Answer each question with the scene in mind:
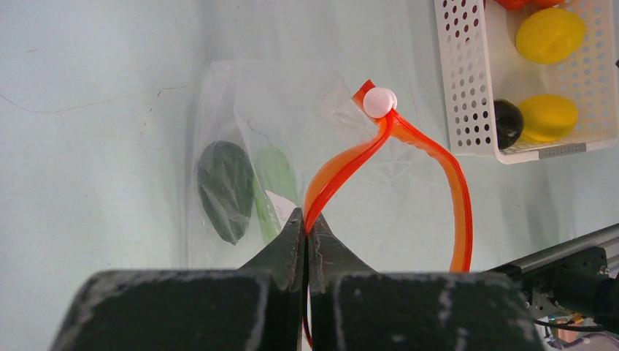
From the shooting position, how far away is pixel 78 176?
1.001 feet

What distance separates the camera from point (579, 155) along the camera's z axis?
0.500 meters

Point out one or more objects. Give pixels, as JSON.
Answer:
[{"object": "clear zip-top bag", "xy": [277, 146]}]

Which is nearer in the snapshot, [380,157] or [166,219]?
[166,219]

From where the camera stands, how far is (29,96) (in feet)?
0.960

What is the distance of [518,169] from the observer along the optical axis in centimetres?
46.4

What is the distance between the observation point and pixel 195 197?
1.106 feet

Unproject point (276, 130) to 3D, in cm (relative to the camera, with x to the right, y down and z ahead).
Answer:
(-4.1, -5.2, 36.0)

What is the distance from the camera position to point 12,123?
11.39 inches

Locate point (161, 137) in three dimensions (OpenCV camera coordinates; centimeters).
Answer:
(-15.6, -4.0, 32.6)

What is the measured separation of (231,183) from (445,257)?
30.4 centimetres

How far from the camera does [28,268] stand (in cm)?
29.5

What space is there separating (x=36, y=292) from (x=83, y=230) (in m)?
0.069

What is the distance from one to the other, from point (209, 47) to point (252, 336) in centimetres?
35.8

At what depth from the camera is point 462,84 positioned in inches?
15.31

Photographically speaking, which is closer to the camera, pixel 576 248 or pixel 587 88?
pixel 587 88

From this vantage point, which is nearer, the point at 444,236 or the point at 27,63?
the point at 27,63

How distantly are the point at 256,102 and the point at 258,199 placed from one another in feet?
0.359
